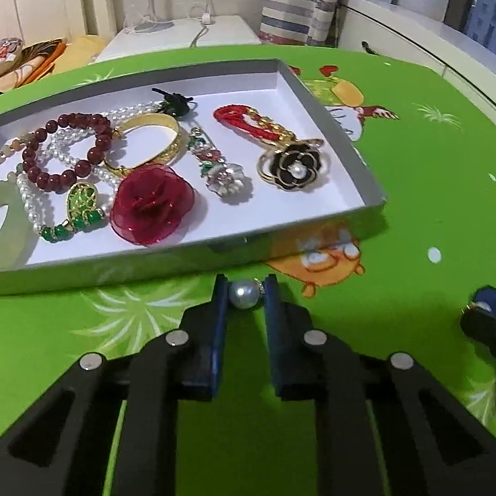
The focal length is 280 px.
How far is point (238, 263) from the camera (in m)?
0.136
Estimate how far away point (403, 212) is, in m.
0.163
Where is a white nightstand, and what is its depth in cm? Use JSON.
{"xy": [228, 30], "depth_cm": 83.2}
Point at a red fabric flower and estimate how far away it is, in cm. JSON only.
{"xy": [154, 197], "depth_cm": 13.5}
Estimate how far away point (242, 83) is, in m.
0.229
